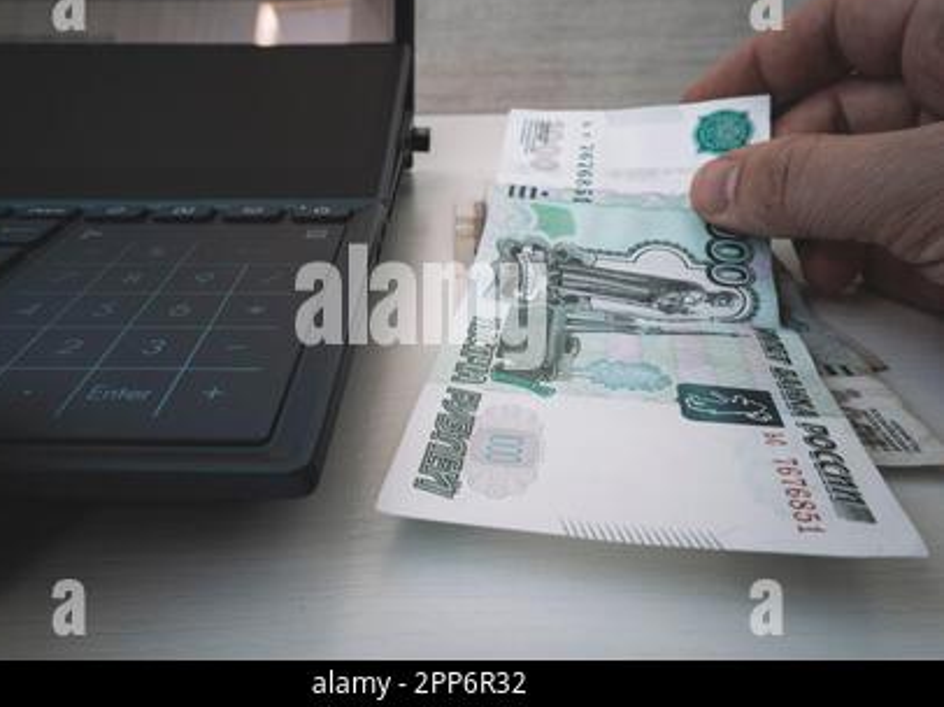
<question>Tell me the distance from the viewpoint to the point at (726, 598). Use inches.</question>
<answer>5.2 in</answer>
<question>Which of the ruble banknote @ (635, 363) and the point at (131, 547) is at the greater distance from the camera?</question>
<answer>the ruble banknote @ (635, 363)</answer>
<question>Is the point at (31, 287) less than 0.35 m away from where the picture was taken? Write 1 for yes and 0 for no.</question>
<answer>1</answer>
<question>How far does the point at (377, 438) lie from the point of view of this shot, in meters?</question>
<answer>0.163 m</answer>
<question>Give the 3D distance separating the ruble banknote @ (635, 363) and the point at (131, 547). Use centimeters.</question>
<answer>9.6 cm</answer>
